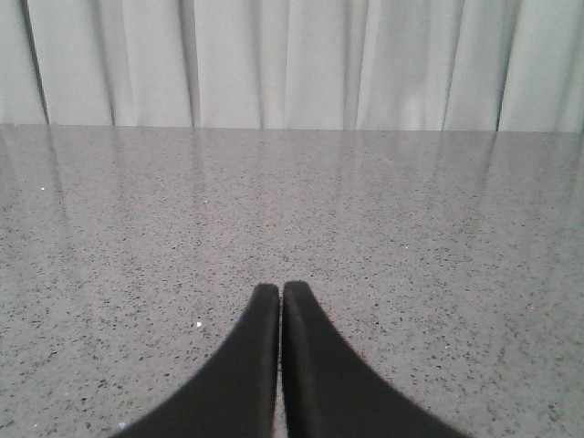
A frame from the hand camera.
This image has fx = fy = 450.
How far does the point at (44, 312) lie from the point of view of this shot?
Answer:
0.300 meters.
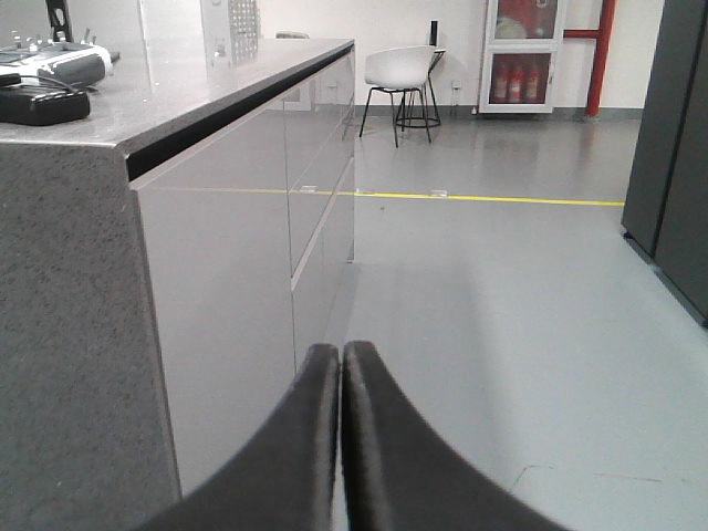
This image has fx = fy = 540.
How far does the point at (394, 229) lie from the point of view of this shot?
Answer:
2.879 meters.
